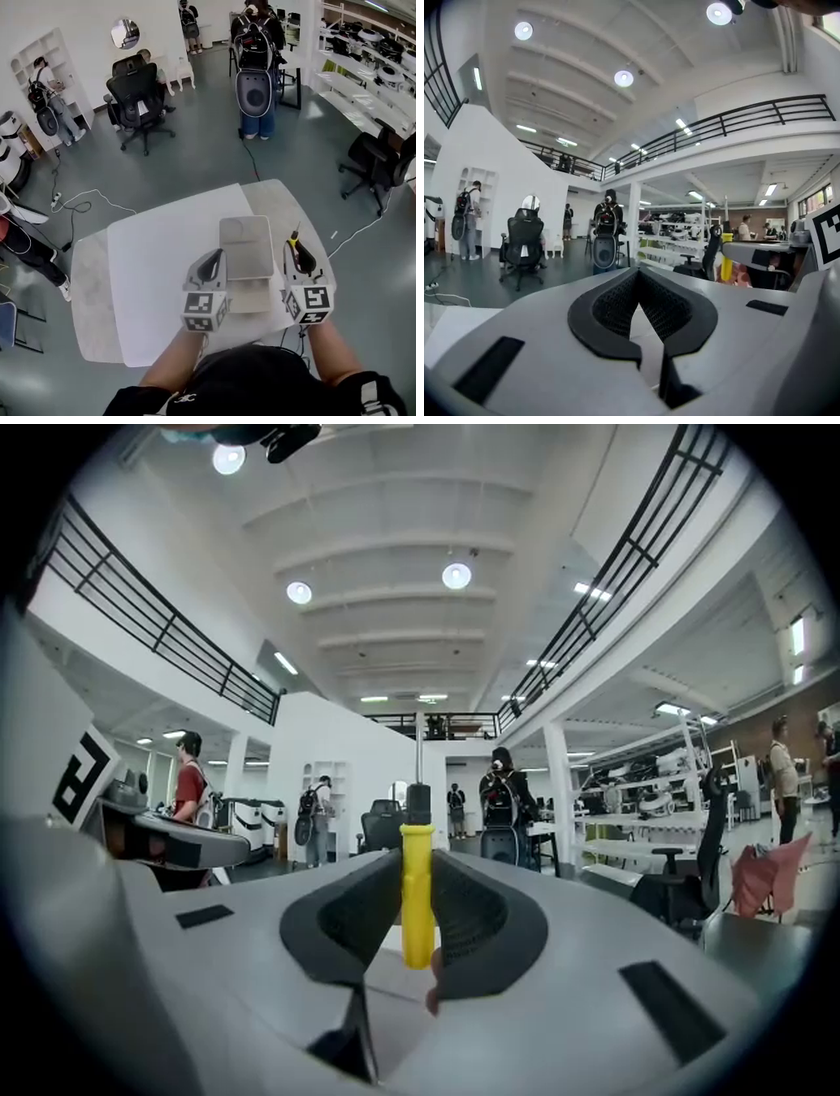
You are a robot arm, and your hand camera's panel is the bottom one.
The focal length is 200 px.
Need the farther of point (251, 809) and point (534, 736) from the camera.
point (534, 736)

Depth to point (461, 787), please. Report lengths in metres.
5.25

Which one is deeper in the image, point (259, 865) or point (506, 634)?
point (506, 634)

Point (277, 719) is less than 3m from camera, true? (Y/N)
N

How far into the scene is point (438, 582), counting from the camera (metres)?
3.70

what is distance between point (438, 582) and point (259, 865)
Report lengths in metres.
6.54

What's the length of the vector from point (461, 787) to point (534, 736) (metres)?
2.34

